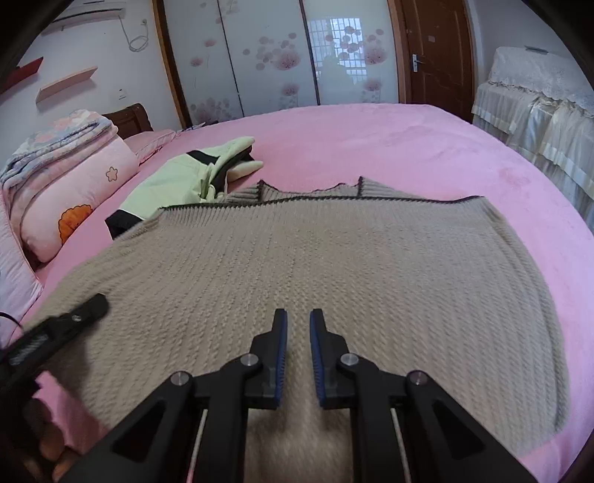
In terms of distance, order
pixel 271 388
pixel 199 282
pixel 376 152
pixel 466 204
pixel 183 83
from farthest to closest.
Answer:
pixel 183 83 > pixel 376 152 > pixel 466 204 > pixel 199 282 > pixel 271 388

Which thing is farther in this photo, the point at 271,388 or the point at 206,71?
the point at 206,71

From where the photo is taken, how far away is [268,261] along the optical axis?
200 mm

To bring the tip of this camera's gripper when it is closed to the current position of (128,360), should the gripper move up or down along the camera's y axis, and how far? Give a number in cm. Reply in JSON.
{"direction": "down", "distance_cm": 4.1}

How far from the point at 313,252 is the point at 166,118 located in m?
2.288

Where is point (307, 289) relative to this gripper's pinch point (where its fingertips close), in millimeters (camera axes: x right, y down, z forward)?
(6, -11, 42)

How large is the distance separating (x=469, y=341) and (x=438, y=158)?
0.420 meters

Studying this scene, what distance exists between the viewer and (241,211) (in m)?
0.271

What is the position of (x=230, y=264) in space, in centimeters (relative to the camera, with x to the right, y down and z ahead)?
(-6.2, 0.8, 20.2)

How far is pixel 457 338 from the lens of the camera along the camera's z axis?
0.118 meters

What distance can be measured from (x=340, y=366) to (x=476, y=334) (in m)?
0.117

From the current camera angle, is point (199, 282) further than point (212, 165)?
No

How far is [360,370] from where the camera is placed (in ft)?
0.236

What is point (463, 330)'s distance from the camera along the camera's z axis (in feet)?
0.395

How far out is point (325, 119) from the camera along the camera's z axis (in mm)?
775

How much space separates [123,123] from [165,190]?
145.4cm

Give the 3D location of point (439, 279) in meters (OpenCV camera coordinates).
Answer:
(0.116, 0.019, 0.159)

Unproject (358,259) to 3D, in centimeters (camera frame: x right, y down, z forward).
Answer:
(5.1, 0.3, 18.8)

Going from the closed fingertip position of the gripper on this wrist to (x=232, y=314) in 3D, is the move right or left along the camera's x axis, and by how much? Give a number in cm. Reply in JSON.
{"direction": "left", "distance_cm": 4.9}

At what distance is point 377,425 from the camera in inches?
1.85

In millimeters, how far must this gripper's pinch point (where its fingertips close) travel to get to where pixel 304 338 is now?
20

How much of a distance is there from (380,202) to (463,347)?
0.190 meters

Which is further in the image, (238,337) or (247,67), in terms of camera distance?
(247,67)

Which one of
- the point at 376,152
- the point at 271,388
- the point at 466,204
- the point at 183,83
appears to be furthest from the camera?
the point at 183,83

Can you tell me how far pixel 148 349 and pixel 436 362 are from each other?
7.70 inches

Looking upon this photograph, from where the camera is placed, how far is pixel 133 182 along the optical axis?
27.20 inches

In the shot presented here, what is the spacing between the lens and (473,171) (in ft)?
1.098
